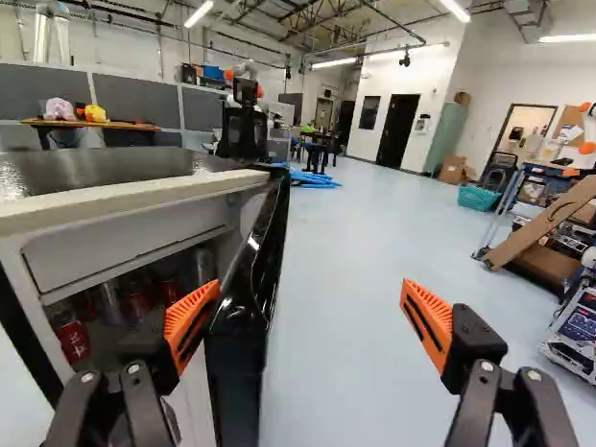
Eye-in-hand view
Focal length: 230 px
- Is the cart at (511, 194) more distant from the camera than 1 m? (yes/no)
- yes
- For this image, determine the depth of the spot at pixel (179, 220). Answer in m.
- Somewhere near 0.466 m.
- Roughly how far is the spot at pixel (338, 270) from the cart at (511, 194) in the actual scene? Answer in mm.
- Just about 2149 mm.
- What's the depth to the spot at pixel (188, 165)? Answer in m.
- About 0.486 m.
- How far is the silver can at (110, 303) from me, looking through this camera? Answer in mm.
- Depth: 547 mm.
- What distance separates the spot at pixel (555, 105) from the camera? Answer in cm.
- Roughly 427.3 cm.
